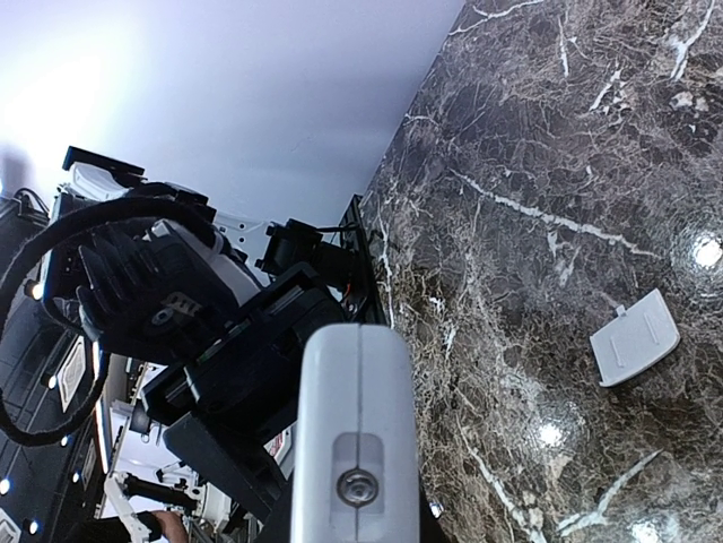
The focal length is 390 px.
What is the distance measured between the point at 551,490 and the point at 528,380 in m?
0.073

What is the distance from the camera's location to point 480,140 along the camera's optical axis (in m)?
0.368

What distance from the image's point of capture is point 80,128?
60.5 cm

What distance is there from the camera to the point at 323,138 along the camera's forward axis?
67.6 centimetres

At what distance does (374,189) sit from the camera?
2.146 feet

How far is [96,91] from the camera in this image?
571 mm

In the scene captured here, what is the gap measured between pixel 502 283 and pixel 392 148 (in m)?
0.413

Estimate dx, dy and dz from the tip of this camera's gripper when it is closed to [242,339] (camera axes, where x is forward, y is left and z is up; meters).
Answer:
(0.057, 0.044, 0.025)

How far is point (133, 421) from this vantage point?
2.957 metres

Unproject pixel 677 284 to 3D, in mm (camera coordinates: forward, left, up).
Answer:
(145, -162, -6)

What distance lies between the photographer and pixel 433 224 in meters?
0.414

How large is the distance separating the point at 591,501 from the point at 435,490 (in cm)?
14.8

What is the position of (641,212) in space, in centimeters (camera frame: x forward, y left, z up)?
(17.5, -16.5, 3.4)

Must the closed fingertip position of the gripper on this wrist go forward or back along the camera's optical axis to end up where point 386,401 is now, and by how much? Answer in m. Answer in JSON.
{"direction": "back", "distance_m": 0.042}

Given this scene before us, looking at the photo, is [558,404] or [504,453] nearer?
[558,404]

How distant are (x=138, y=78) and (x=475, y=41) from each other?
0.572 m

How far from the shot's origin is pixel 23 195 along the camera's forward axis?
25.59 inches

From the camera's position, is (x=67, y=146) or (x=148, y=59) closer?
(x=148, y=59)

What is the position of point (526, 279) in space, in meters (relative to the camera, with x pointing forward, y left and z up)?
(0.256, -0.125, -0.005)

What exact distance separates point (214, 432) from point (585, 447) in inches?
7.25

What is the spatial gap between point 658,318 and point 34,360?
5.403m

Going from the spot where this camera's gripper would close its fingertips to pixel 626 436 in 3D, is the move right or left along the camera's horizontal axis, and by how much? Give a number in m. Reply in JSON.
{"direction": "right", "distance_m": 0.135}

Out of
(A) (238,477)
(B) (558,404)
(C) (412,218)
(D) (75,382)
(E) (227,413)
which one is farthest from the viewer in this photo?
(D) (75,382)

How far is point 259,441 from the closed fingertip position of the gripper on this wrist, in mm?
106

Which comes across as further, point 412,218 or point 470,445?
point 412,218

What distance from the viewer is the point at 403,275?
1.461 ft

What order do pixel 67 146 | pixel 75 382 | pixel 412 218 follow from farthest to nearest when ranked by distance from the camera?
pixel 75 382 → pixel 67 146 → pixel 412 218
